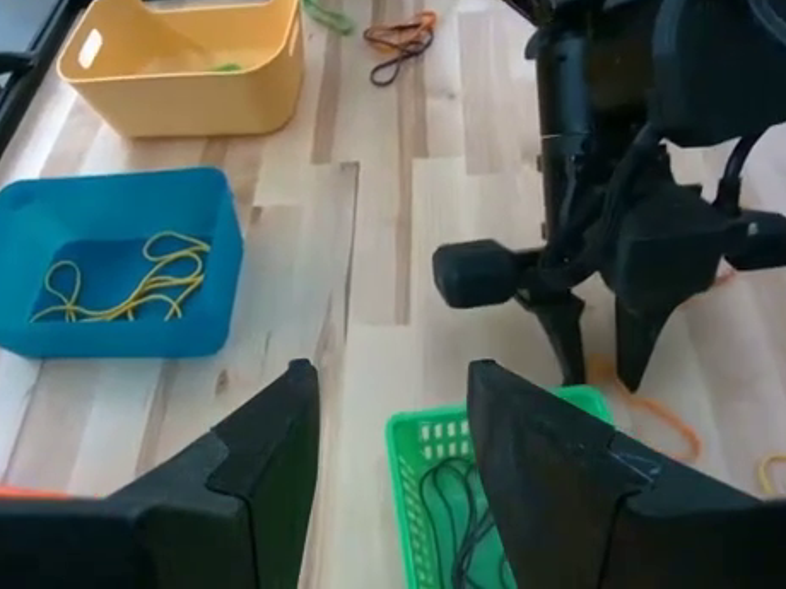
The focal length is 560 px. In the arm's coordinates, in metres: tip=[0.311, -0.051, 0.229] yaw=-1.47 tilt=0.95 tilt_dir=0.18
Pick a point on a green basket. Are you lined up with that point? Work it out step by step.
Green basket: at (426, 434)
Spot straight below the gripper: (415, 544)
Error right in the image ~ 0.010 m
Error up in the image ~ 0.057 m
Image right, in the arm's axes = (cos(yaw), sin(yaw)) = (cos(-1.47), sin(-1.47)) = (0.101, -0.995)
Image up, in the arm's axes = (-sin(yaw), cos(yaw)) = (0.995, 0.101)
Move = error right * image right + error up * image up = 0.010 * (0.101, -0.995) + 0.057 * (0.995, 0.101) = (0.058, -0.004) m
New position = tip + move = (0.311, -0.051) + (0.058, -0.004) = (0.369, -0.055) m
Length of the move = sqrt(0.058**2 + (-0.004)**2) = 0.058 m
Lined up (within 0.02 m)? 0.058 >= 0.02, so no
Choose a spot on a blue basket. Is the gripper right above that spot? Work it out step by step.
Blue basket: at (79, 219)
Spot straight below the gripper: (415, 544)
Error right in the image ~ -0.251 m
Error up in the image ~ 0.249 m
Image right, in the arm's axes = (cos(yaw), sin(yaw)) = (cos(-1.47), sin(-1.47)) = (0.101, -0.995)
Image up, in the arm's axes = (-sin(yaw), cos(yaw)) = (0.995, 0.101)
Move = error right * image right + error up * image up = -0.251 * (0.101, -0.995) + 0.249 * (0.995, 0.101) = (0.222, 0.275) m
New position = tip + move = (0.311, -0.051) + (0.222, 0.275) = (0.533, 0.224) m
Length of the move = sqrt(0.222**2 + 0.275**2) = 0.353 m
Lined up (within 0.02 m)? 0.353 >= 0.02, so no
